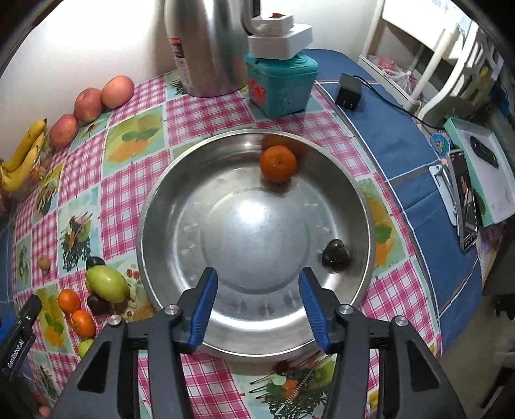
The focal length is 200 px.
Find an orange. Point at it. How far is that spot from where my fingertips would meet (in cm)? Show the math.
Where the fingertips would meet: pixel (258, 276), depth ≈ 12.9 cm
Orange: pixel (278, 163), depth ≈ 19.4 cm
Ahead = object depth - fingertip depth = 19.4 - 12.9 = 6.5 cm
Right of the fingertips ≈ 2.1 cm
Down from the fingertips ≈ -9.5 cm
Total distance = sqrt(ahead^2 + right^2 + down^2) = sqrt(6.5^2 + 2.1^2 + (-9.5)^2) = 11.7 cm
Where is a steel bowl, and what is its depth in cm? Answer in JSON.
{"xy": [180, 206], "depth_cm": 20.8}
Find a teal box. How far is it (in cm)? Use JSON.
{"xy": [279, 84], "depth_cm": 19.3}
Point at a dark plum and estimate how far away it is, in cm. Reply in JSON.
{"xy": [336, 255], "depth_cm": 17.9}
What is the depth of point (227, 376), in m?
0.154
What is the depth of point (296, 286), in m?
0.188
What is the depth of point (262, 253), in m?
0.199
